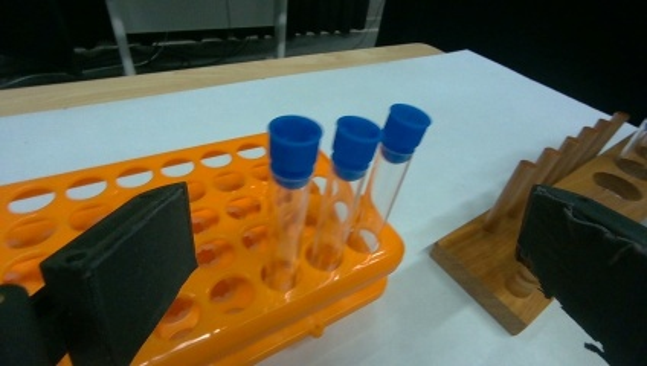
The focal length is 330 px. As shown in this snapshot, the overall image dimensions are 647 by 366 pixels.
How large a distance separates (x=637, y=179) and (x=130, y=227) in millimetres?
232

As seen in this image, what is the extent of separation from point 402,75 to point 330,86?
0.122 m

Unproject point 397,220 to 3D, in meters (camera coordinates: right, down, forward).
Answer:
(0.056, 0.028, 0.251)

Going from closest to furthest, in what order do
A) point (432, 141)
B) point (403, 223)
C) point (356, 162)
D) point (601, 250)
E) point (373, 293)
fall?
point (601, 250), point (356, 162), point (373, 293), point (403, 223), point (432, 141)

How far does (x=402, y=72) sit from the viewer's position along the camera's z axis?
473 millimetres

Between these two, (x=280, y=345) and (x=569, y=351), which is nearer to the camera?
(x=280, y=345)

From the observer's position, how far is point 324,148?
0.307 meters

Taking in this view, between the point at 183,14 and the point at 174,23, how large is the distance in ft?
0.194

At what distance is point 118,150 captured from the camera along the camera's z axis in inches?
10.56

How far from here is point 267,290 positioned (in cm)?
14.0

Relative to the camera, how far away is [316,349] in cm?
17.1

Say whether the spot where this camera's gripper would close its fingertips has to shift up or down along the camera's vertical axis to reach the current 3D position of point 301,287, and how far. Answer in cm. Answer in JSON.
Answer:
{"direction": "down", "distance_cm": 3.8}

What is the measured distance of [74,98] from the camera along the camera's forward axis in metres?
0.351

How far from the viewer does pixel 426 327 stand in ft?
0.620

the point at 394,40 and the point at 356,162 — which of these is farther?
the point at 394,40

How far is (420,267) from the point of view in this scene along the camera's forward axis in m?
0.220

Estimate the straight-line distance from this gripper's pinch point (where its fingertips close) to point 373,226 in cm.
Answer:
4.5

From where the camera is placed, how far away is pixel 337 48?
2.326 meters

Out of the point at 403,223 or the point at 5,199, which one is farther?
the point at 403,223

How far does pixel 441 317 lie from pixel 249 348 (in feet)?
0.371

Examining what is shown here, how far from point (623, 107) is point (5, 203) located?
1068 mm

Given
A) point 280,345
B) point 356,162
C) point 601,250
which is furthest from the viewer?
point 280,345

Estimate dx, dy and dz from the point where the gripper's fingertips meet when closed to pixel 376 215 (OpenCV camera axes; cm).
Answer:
(1.4, 0.7, 3.8)

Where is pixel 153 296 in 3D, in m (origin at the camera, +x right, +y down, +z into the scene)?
(-0.036, 0.024, 0.069)

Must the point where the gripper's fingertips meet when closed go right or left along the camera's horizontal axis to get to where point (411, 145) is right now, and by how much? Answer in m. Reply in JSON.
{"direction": "right", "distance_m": 0.024}

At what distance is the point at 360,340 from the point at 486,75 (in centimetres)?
47.5

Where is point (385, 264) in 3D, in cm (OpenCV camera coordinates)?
(3.0, 4.0, 16.2)
